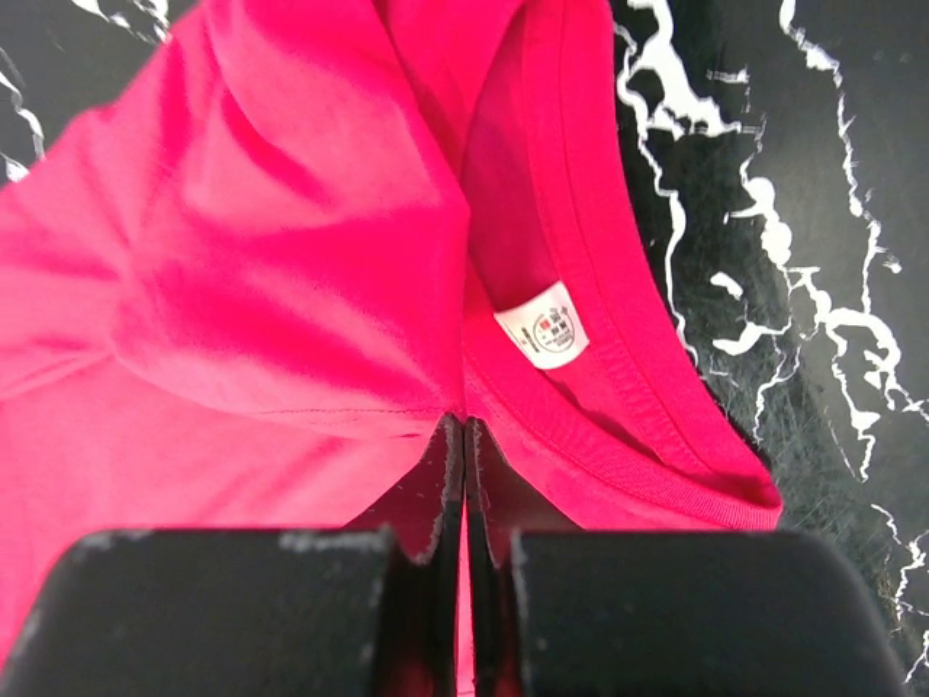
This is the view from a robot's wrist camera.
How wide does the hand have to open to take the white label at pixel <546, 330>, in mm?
Somewhere near 24 mm.
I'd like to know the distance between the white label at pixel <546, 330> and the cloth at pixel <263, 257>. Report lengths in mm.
That's roughly 102 mm.
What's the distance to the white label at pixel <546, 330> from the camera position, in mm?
It's about 203 mm away.
